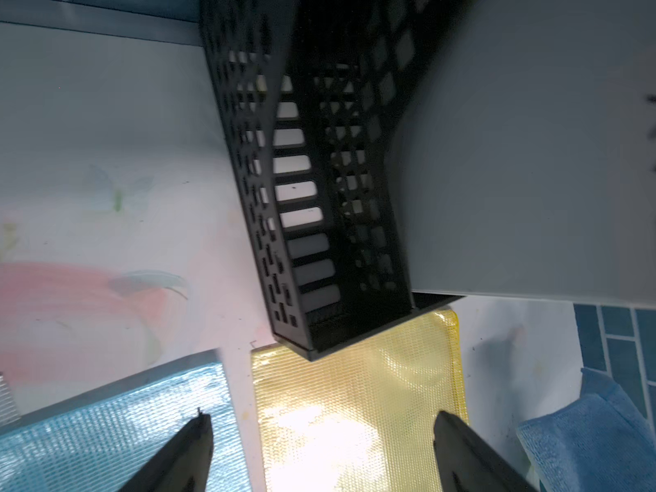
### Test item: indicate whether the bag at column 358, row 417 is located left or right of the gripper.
Right

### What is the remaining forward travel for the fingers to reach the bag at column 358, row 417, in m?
0.113 meters

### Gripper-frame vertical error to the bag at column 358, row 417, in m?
0.164 meters down

